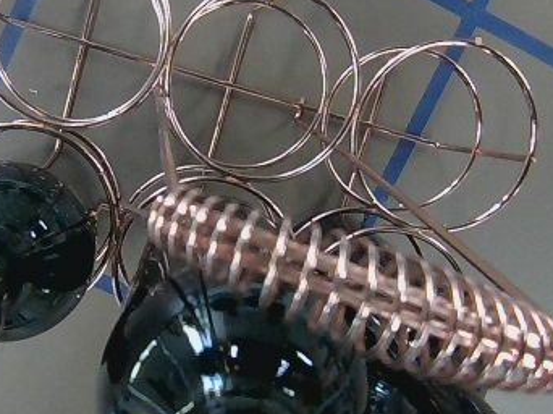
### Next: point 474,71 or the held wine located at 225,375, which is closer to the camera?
The held wine located at 225,375.

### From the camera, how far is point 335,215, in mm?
443 millimetres.

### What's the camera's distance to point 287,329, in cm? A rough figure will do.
18 centimetres.

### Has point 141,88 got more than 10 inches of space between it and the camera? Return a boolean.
True

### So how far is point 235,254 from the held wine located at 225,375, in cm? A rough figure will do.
5 centimetres.

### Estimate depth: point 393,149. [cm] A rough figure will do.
47 centimetres.

